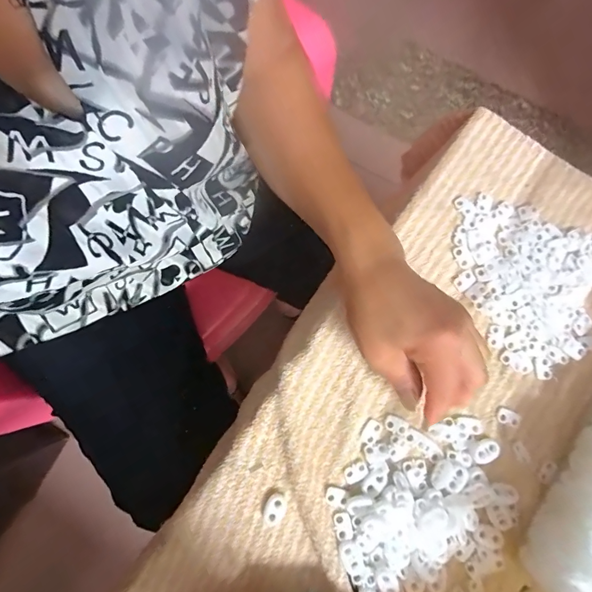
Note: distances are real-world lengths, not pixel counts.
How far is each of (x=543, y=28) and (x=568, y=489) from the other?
5.257 ft

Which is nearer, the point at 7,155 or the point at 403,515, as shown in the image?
the point at 7,155

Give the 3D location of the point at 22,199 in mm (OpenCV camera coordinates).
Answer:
(-132, -46, 186)

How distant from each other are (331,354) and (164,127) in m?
0.202

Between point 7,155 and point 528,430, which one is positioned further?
point 528,430

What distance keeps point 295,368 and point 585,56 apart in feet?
5.228

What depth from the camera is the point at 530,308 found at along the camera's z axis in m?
0.325

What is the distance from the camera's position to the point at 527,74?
133.2cm

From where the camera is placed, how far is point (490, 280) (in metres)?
0.330

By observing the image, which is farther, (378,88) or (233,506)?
(378,88)

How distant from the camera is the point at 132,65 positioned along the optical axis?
0.628 ft

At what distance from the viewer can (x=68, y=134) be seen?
0.183 metres

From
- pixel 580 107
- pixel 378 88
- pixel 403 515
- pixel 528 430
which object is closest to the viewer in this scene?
pixel 403 515

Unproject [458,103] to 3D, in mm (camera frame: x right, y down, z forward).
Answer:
(388, -459, 924)

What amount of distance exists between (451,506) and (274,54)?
365 millimetres

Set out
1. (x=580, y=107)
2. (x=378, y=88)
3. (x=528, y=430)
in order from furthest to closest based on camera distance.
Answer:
(x=580, y=107) > (x=378, y=88) > (x=528, y=430)

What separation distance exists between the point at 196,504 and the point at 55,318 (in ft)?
0.590

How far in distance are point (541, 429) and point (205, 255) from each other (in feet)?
1.082

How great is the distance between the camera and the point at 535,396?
324mm

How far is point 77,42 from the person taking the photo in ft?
0.578

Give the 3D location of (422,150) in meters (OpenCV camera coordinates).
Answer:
(0.142, -0.163, 0.434)

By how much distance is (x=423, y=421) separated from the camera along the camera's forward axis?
311mm

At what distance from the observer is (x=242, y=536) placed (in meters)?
0.293
